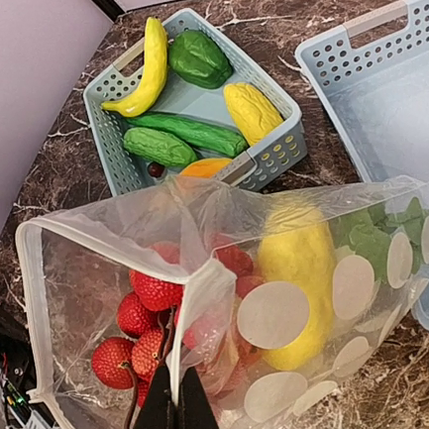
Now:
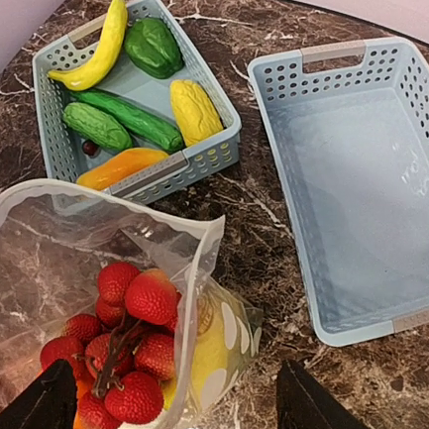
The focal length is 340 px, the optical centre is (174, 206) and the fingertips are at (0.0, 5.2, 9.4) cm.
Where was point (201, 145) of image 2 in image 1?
[264, 141]
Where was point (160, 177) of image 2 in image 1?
[230, 183]
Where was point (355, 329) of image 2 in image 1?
out of view
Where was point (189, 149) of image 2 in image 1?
[253, 147]
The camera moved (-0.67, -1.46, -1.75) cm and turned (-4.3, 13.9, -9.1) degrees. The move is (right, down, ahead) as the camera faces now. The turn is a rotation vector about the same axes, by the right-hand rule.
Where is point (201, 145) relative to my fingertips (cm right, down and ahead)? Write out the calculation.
Match in image 1: (264, 141)
Lens distortion: small
Corrected for the turn = (264, 141) rotated by (4.3, -13.9, 9.1) degrees = (191, 125)
Shift in y = 125 − 145 = -20 px
Pixels from centre = 125 − 206 = -81 px
Depth = (focal length × move down − pixels from centre × move ahead) / shift = (340 × (-1.46) − (-81) × (-1.75)) / (-20) = (-496.4 − 141.75) / (-20) = -638.15 / (-20) = 31.9 cm
Right of the camera ≈ 2.5 cm
Down from the camera ≈ -5.9 cm
Offset = (right, down, depth) − fingertips = (2.5, -5.9, 31.9) − (0.0, 5.2, 9.4) = (2.5, -11.1, 22.5) cm
Between the fingers? no
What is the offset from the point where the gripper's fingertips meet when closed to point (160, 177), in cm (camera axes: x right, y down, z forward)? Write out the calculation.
Match in image 1: (230, 183)
Lens distortion: small
Corrected for the turn = (230, 183) rotated by (4.3, -13.9, 9.1) degrees = (152, 160)
Shift in y = 160 − 177 = -17 px
Pixels from centre = 160 − 206 = -46 px
Depth = (focal length × move down − pixels from centre × move ahead) / shift = (340 × (-1.46) − (-46) × (-1.75)) / (-17) = (-496.4 − 80.5) / (-17) = -576.9 / (-17) = 33.9 cm
Right of the camera = (x − centre x) × depth / focal length = (160 − 174) × 33.9 / 340 = -1.4 cm
Down from the camera = (y − centre y) × depth / focal length = (177 − 206) × 33.9 / 340 = -2.9 cm
Offset = (right, down, depth) − fingertips = (-1.4, -2.9, 33.9) − (0.0, 5.2, 9.4) = (-1.4, -8.1, 24.5) cm
Between the fingers? no
